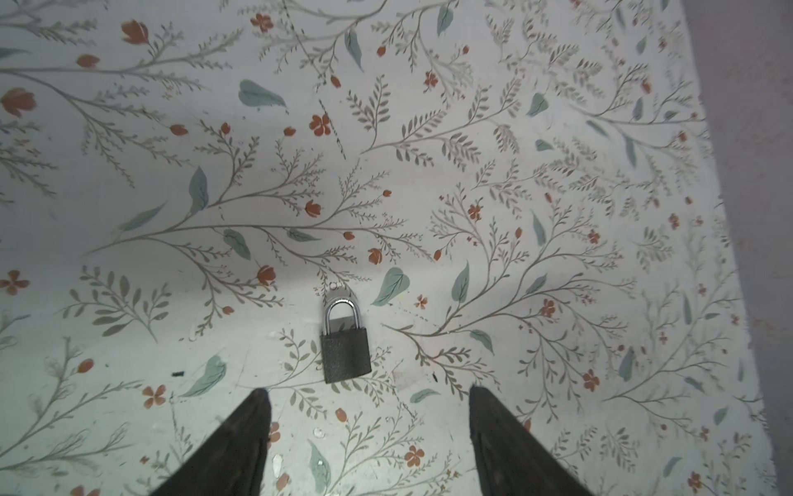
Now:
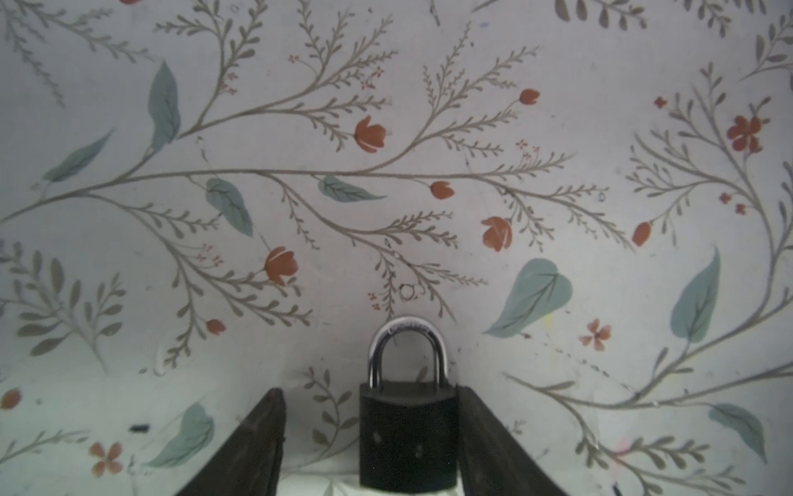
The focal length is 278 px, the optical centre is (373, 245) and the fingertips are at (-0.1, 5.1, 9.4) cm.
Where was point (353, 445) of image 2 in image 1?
[307, 368]
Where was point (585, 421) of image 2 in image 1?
[418, 344]
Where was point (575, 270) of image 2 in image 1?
[410, 272]
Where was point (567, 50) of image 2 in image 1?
[402, 173]
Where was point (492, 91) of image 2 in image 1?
[370, 190]
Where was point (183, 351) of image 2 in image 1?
[207, 325]
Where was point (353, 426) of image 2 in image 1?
[307, 358]
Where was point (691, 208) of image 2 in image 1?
[456, 243]
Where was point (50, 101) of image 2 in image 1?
[125, 184]
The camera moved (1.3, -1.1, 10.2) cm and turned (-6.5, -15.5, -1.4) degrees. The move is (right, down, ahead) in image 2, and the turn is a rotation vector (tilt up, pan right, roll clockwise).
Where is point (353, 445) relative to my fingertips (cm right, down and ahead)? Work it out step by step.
Same point in image 1: (307, 368)
Lens distortion: small
Without the rotation = (307, 368) rotated by (6.5, 15.5, 1.4) degrees = (382, 328)
Disparity in y = 328 - 445 = -117 px
Pixels from centre = 328 - 245 = 83 px
Depth = (focal length × move down - pixels from centre × move ahead) / disparity = (278 × (-1.1) - 83 × 10.2) / (-117) = (-305.8 - 846.6) / (-117) = -1152.4 / (-117) = 9.8 cm
Right of the camera ≈ -0.7 cm
Down from the camera ≈ 6.6 cm
From the fingertips = (right, down, depth) - fingertips = (-0.7, 6.6, 9.8) - (-0.1, 5.1, 9.4) = (-0.6, 1.5, 0.4) cm
Between the fingers? maybe
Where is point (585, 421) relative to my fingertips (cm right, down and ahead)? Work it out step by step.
Same point in image 1: (418, 344)
Lens distortion: small
Without the rotation = (418, 344) rotated by (6.5, 15.5, 1.4) degrees = (495, 318)
Disparity in y = 318 - 421 = -103 px
Pixels from centre = 318 - 245 = 73 px
Depth = (focal length × move down - pixels from centre × move ahead) / disparity = (278 × (-1.1) - 73 × 10.2) / (-103) = (-305.8 - 744.6) / (-103) = -1050.4 / (-103) = 10.2 cm
Right of the camera ≈ 7.8 cm
Down from the camera ≈ 6.1 cm
From the fingertips = (right, down, depth) - fingertips = (7.8, 6.1, 10.2) - (-0.1, 5.1, 9.4) = (7.9, 1.0, 0.8) cm
Between the fingers? no
